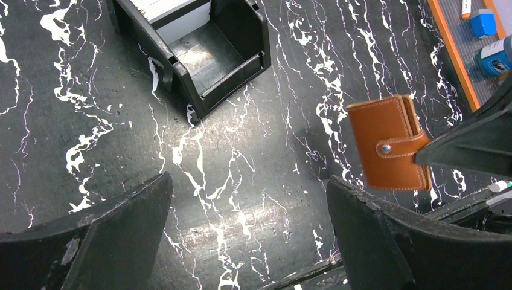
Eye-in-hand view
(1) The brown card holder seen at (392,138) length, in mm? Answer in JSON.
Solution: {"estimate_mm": 102}
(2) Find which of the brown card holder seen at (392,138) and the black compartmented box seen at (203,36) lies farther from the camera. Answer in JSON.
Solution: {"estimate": "black compartmented box"}
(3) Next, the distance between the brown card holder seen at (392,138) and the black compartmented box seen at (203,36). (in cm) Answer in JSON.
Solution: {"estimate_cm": 25.9}
